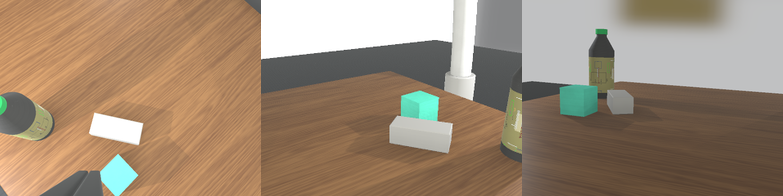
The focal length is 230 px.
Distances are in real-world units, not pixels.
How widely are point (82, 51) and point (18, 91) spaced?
0.163 m

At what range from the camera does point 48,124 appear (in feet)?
1.438

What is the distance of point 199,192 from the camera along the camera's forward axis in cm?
44.7

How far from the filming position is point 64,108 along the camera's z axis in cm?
48.6

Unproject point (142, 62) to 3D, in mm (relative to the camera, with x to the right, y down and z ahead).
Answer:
(29, -82, 520)

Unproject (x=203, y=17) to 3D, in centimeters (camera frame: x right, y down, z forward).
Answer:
(18.1, -20.0, 55.7)

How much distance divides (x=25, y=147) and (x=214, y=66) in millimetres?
442

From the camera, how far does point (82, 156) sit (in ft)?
1.512

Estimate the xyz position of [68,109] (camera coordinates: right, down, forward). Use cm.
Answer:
(-13.1, 2.5, 48.6)

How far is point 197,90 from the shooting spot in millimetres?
505

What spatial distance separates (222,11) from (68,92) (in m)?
0.422

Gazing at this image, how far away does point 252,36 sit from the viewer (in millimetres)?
546

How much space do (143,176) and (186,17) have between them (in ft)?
1.263

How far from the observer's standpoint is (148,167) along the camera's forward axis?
45.8 centimetres

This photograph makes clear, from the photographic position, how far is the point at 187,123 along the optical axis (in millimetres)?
484

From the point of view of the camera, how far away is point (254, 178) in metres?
0.457
